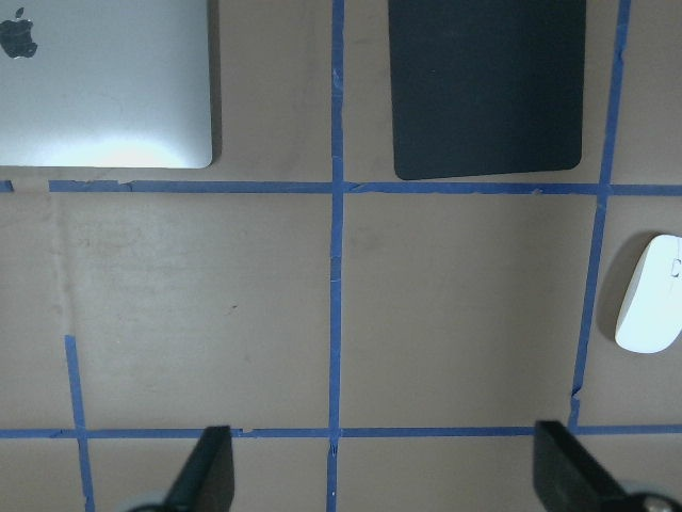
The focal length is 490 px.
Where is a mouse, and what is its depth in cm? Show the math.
Position in the image: (650, 317)
Endpoints: (648, 244), (648, 352)
Size in pixels = 352 − 244 = 108 px
Actual size ≈ 10.6 cm
Distance = focal length × actual size / size in pixels = 490 × 10.6 / 108 = 48.1 cm
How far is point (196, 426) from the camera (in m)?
0.480
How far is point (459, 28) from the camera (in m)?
0.405
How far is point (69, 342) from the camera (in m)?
0.456
